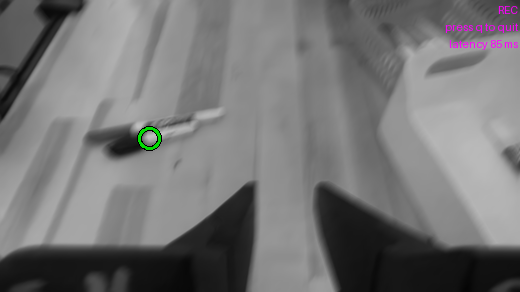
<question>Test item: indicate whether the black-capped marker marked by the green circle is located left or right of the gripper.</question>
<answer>left</answer>
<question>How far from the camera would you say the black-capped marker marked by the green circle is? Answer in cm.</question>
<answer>25.3</answer>
